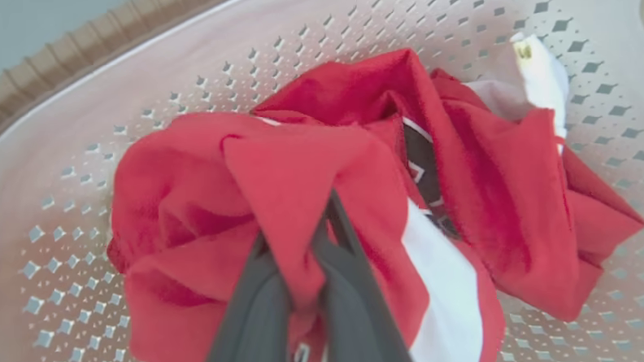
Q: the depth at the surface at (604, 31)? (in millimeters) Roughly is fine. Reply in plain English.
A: It's roughly 160 mm from the lens.
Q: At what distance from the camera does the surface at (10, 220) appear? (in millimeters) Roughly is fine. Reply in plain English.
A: That's 150 mm.
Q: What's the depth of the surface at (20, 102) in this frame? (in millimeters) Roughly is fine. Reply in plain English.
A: Somewhere near 114 mm.
